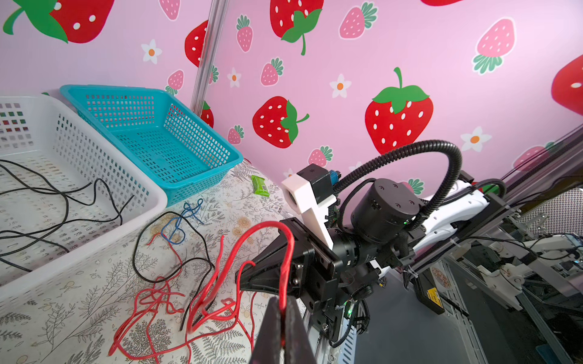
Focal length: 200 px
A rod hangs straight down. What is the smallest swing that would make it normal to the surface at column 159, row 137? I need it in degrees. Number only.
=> 1
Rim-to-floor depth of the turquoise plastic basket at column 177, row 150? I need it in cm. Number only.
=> 10.0
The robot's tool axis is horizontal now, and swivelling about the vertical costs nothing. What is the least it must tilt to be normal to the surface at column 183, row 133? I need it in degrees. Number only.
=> 8
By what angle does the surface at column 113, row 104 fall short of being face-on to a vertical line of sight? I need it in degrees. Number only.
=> 79
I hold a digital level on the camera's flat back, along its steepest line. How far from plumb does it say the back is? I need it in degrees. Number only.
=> 30
